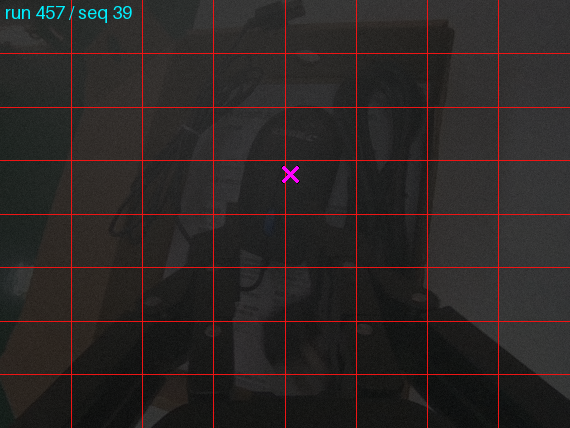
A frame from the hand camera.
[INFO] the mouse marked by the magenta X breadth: 6 centimetres
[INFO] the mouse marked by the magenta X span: 11 centimetres
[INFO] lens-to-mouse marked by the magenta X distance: 26 centimetres
